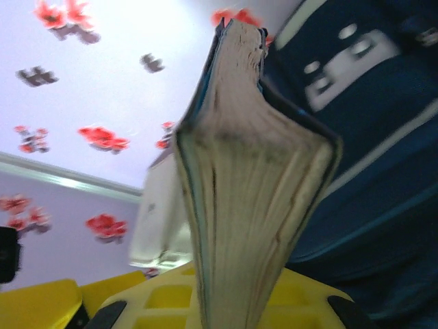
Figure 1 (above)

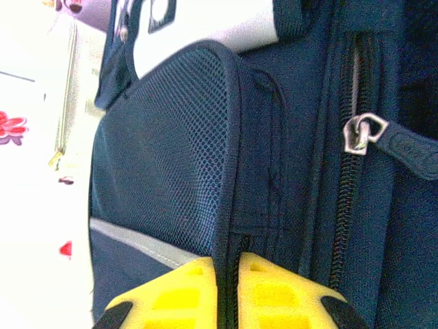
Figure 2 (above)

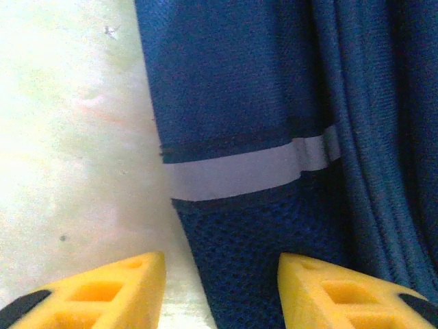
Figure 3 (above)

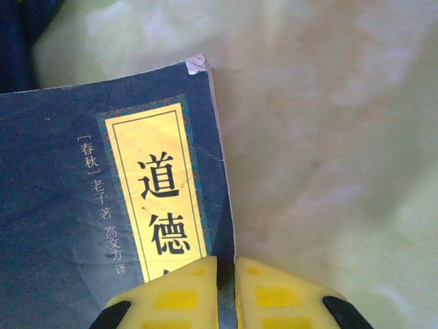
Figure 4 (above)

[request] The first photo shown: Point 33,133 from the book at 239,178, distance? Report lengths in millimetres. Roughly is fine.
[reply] 753 millimeters
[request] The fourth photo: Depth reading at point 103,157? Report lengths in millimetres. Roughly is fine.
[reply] 95 millimeters
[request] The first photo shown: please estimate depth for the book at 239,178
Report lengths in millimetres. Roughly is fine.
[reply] 51 millimeters
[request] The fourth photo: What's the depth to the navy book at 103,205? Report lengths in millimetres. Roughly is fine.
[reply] 99 millimeters
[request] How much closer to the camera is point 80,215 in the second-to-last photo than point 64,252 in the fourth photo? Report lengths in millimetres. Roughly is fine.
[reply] 21 millimeters
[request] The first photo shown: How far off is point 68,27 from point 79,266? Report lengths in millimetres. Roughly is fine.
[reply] 569 millimeters
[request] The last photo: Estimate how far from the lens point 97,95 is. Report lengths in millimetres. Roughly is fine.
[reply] 89 millimeters
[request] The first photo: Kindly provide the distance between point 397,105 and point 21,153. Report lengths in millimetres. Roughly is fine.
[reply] 831 millimeters
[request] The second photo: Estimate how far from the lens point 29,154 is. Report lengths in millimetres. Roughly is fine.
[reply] 624 millimeters
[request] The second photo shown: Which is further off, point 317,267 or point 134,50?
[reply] Point 134,50
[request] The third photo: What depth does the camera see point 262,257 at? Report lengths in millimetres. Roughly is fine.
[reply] 87 millimeters
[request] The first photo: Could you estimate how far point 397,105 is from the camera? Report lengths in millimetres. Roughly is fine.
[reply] 251 millimeters
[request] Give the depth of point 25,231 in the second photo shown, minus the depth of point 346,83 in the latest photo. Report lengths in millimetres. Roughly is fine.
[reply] 508 millimeters
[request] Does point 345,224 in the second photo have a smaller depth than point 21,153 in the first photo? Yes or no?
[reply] Yes
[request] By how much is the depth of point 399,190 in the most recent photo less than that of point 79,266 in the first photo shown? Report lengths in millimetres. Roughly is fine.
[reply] 623 millimeters
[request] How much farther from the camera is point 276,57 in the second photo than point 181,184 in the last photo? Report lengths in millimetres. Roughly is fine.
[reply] 21 millimeters
